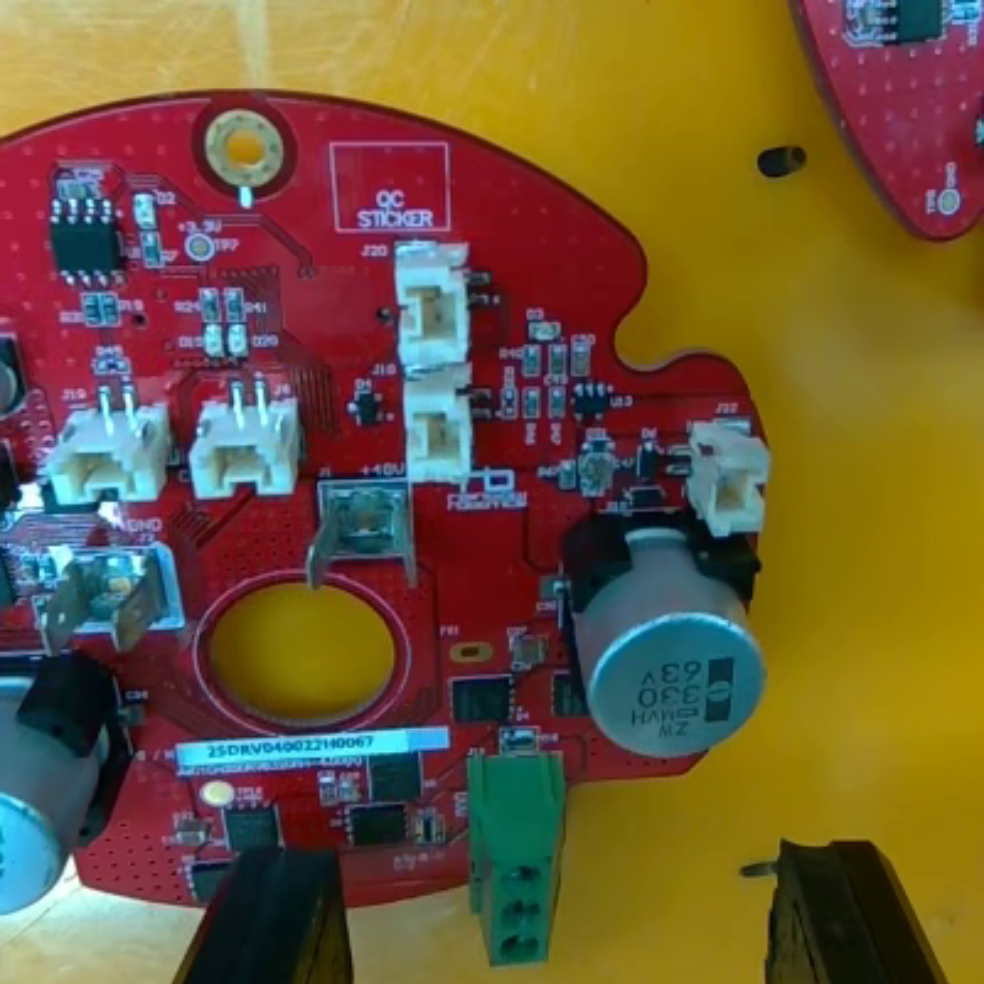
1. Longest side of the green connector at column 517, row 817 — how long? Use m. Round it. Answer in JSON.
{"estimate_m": 0.02}
